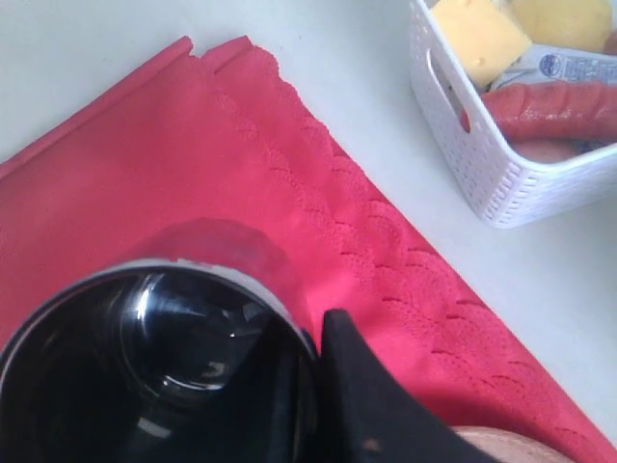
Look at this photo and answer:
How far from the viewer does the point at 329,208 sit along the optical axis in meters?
0.290

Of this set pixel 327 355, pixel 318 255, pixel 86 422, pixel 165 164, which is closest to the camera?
pixel 327 355

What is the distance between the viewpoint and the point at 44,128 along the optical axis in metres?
0.356

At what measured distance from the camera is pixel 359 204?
28.4 centimetres

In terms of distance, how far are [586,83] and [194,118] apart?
9.21 inches

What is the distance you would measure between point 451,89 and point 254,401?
0.209 meters

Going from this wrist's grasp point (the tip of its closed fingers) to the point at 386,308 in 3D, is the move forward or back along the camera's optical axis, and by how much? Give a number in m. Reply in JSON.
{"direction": "forward", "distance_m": 0.142}

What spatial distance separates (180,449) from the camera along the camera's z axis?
0.063 meters

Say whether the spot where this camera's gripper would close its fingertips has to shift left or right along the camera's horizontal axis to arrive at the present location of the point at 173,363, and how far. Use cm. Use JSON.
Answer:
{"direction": "left", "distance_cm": 4.1}

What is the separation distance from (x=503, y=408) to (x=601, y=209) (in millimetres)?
129

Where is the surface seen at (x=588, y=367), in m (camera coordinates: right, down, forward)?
(0.144, 0.079, 0.244)

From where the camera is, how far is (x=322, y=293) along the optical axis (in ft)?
0.891

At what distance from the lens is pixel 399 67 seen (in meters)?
0.337

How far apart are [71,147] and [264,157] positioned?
141 millimetres

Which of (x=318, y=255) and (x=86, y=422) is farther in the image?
(x=318, y=255)

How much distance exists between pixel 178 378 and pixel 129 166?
0.713 feet

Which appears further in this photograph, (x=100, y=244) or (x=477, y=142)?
(x=100, y=244)

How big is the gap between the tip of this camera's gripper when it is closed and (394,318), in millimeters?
149

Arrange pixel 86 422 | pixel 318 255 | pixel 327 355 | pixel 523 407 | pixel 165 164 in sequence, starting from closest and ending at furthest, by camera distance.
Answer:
pixel 327 355 → pixel 86 422 → pixel 523 407 → pixel 318 255 → pixel 165 164

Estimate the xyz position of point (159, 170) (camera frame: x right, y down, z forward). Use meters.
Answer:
(-0.099, -0.029, 0.321)

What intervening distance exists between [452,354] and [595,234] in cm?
10.9

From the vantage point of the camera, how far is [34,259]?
1.013ft

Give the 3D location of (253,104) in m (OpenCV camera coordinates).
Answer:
(-0.036, -0.073, 0.320)

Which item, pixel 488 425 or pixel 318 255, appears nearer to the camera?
pixel 488 425

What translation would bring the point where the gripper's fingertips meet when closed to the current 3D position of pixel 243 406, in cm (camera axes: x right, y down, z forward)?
(-1.1, -0.3, -4.6)

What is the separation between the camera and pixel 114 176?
325 mm

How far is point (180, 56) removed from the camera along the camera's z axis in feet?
1.139
